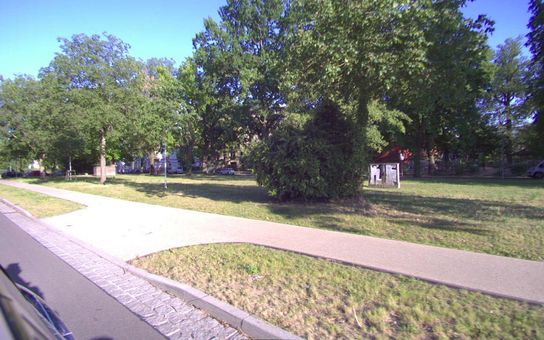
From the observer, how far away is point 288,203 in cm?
947

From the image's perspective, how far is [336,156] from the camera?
8.64m

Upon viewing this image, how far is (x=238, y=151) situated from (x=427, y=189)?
6050 cm

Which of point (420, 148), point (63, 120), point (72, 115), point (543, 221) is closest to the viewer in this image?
point (543, 221)

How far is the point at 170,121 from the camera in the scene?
16.2 metres

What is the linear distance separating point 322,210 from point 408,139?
21.8m

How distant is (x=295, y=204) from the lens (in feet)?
30.5

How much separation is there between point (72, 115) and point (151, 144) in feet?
20.2

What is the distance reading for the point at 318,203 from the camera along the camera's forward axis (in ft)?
29.8

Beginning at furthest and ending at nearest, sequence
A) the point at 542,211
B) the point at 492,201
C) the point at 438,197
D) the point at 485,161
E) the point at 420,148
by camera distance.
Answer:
the point at 485,161
the point at 420,148
the point at 438,197
the point at 492,201
the point at 542,211

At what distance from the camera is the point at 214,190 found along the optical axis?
14970mm

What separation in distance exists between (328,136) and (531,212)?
19.6ft

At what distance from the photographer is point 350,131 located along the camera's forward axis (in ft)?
32.2

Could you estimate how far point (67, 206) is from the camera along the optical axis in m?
11.5

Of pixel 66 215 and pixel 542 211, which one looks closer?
pixel 542 211

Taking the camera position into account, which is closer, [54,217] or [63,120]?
[54,217]

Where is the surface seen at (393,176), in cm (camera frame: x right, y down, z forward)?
(661, 41, 1482)

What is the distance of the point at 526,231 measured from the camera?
5.28m

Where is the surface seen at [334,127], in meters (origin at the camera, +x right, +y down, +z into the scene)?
(2.42, -1.44, 10.25)

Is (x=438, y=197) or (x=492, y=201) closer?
(x=492, y=201)

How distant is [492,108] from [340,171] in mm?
65658

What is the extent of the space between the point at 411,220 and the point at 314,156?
323cm

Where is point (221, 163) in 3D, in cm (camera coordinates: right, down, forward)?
(-1124, -127, 6912)
